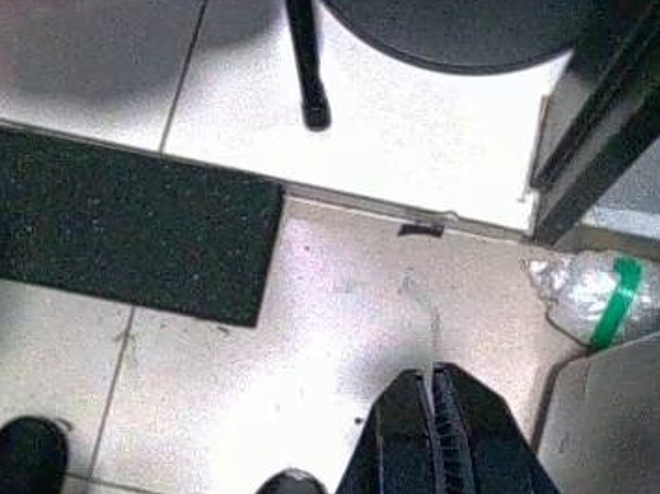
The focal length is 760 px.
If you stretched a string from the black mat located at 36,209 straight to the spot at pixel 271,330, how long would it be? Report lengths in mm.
Around 229 millimeters.
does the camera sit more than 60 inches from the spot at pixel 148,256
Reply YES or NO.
NO.
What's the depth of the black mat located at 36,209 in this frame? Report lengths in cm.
Around 66.6 centimeters.
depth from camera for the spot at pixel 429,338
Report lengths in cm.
Around 65.9 centimeters.
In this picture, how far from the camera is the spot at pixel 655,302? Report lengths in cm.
Around 59.6 centimeters.
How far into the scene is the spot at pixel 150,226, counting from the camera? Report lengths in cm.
Around 66.1 centimeters.
